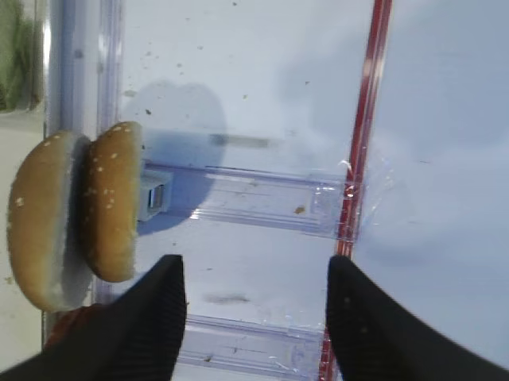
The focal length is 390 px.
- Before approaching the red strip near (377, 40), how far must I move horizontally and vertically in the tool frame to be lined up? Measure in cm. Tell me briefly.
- It's 7.3 centimeters right and 6.5 centimeters up.
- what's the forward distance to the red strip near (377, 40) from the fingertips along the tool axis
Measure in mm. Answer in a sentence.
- The approach depth from the fingertips to the red strip near (377, 40) is about 149 millimeters.
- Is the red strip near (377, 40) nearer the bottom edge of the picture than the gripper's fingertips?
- No.
